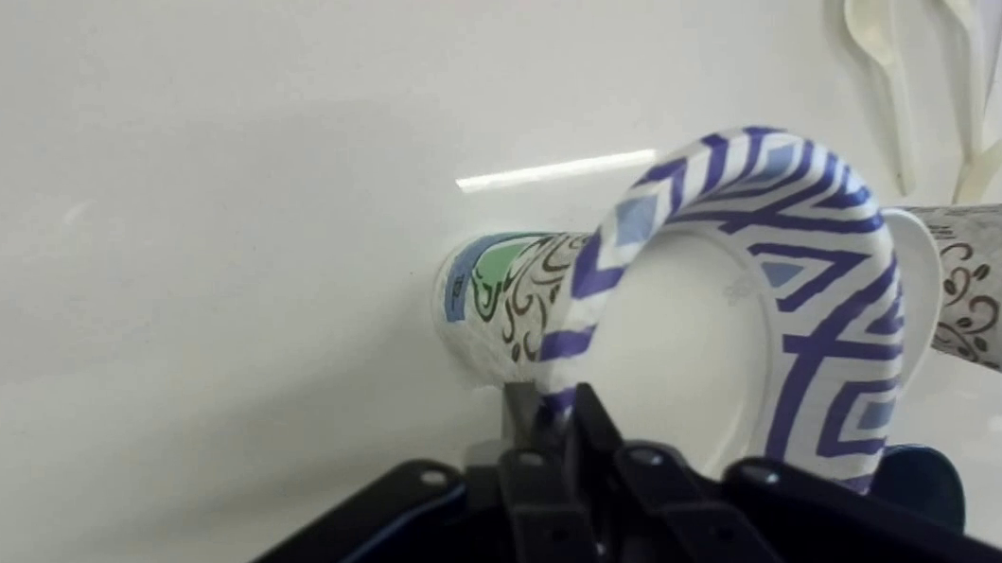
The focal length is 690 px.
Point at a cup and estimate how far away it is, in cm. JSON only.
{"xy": [981, 231], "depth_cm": 31.8}
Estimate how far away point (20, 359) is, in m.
0.245
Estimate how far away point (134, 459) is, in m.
0.271
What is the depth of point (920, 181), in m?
0.425
